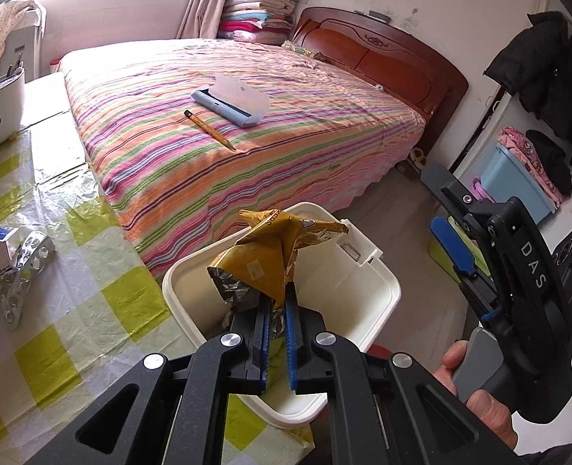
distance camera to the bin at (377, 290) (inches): 11
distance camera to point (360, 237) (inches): 12
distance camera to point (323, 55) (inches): 68
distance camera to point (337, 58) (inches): 69
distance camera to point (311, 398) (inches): 7
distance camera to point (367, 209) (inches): 48
